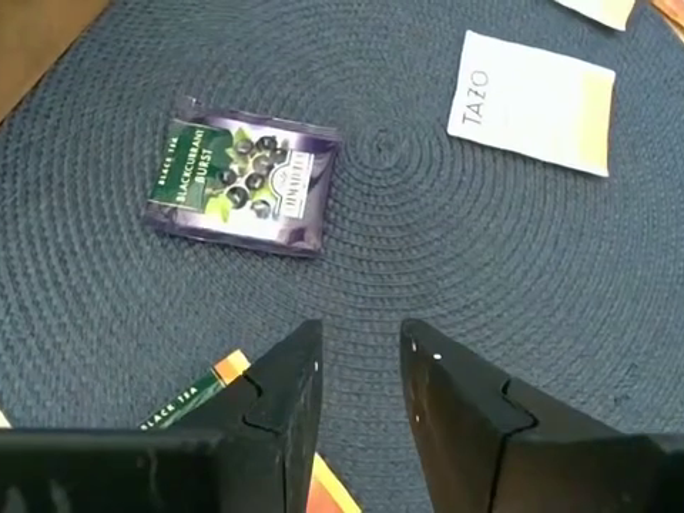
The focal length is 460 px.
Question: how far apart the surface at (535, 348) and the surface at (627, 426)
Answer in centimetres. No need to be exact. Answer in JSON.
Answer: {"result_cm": 5}

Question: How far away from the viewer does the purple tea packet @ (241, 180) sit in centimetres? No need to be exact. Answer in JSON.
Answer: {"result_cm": 21}

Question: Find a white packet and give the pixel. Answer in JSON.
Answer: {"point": [532, 104]}

